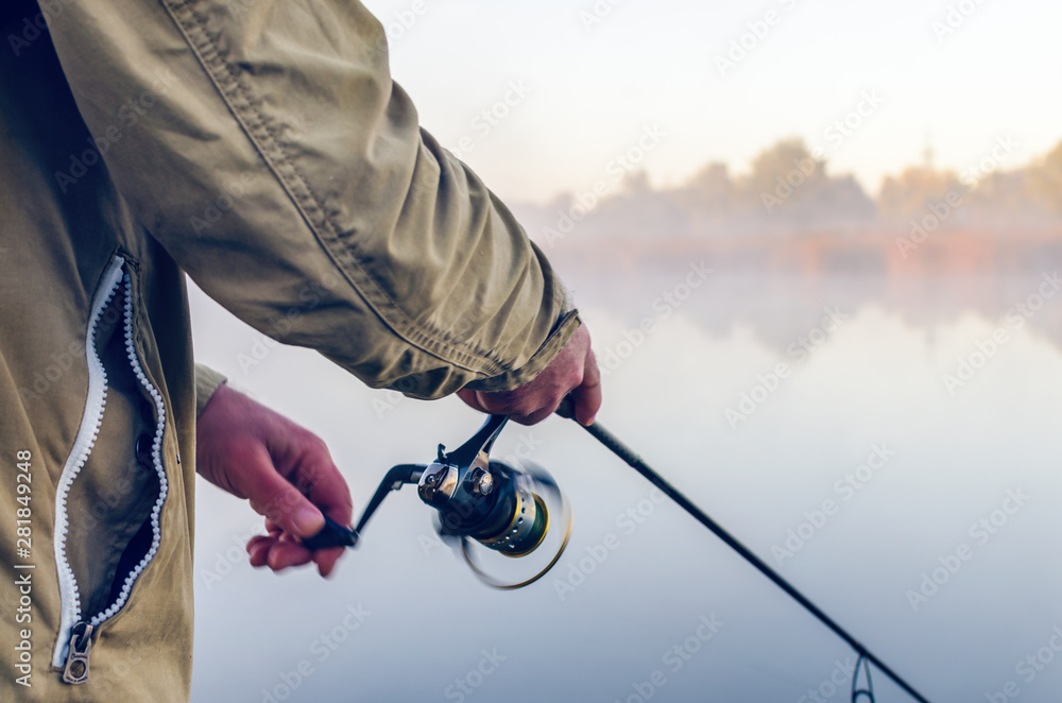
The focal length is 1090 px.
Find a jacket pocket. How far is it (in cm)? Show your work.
Position in the image: (81, 452)
Opposite edges: (84, 682), (125, 261)
Size in pixels = √((125 − 84)² + (682 − 261)²) = 423 px
Physical size ≈ 19.3 cm
Distance = focal length × physical size / size in pixels = 1090 × 19.3 / 423 = 49.7 cm
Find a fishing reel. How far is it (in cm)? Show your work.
Position in the image: (479, 509)
Opposite edges: (326, 517), (570, 521)
Size in pixels = √((570 − 326)² + (521 − 517)²) = 244 px
Physical size ≈ 15.4 cm
Distance = focal length × physical size / size in pixels = 1090 × 15.4 / 244 = 68.8 cm
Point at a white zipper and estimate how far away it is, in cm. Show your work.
Position in the image: (84, 453)
Opposite edges: (62, 667), (122, 259)
Size in pixels = √((122 − 62)² + (667 − 259)²) = 412 px
Physical size ≈ 18.5 cm
Distance = focal length × physical size / size in pixels = 1090 × 18.5 / 412 = 48.9 cm
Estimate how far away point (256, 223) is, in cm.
45.4
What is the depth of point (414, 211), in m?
0.49
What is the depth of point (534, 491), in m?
0.72
